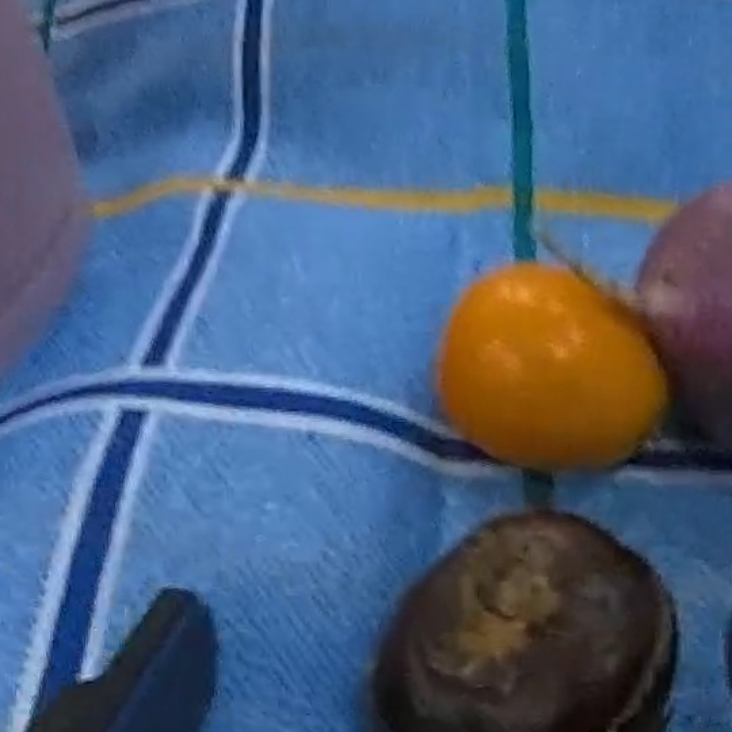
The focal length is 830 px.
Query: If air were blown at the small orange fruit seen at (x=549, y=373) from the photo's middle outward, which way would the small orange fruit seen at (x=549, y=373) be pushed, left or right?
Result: Right.
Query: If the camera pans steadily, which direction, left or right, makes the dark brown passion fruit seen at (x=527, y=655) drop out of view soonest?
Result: Left.
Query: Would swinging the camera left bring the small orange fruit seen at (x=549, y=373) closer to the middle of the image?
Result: No.
